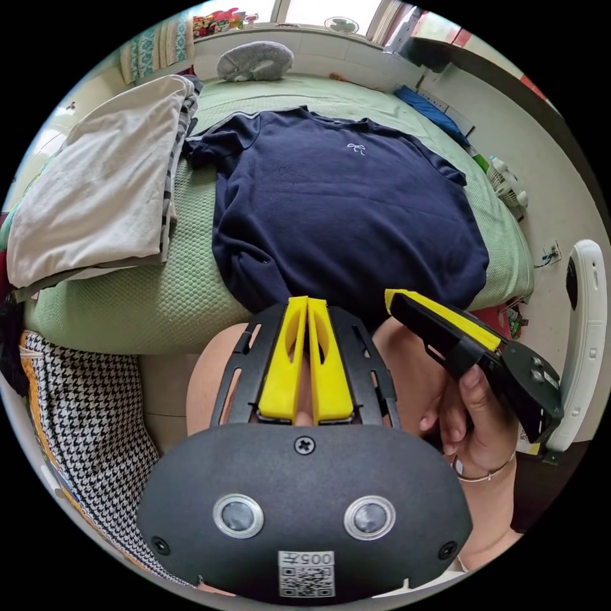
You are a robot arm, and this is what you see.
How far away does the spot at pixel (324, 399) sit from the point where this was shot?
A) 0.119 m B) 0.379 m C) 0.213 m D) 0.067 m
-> D
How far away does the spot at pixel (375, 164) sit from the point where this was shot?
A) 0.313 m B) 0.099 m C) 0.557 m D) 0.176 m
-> A
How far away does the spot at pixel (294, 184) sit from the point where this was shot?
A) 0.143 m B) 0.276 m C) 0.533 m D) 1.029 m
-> B
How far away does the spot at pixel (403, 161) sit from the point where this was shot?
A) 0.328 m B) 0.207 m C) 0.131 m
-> A
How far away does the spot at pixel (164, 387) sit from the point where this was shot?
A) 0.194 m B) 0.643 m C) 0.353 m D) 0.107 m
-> B
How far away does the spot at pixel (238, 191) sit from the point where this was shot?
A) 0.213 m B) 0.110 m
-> A
